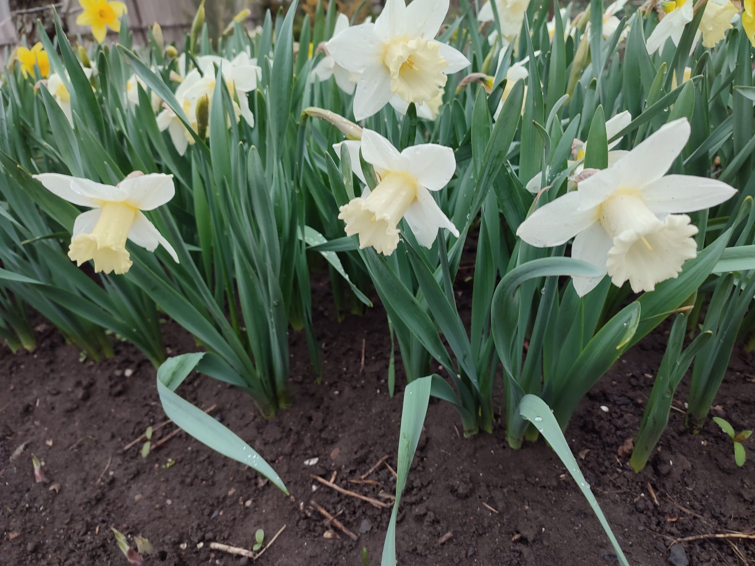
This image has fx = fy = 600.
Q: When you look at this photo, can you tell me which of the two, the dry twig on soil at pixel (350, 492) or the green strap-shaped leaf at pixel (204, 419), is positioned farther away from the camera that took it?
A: dry twig on soil
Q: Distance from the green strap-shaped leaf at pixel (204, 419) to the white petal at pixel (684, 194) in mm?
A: 230
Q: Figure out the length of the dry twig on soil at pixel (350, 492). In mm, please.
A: 53
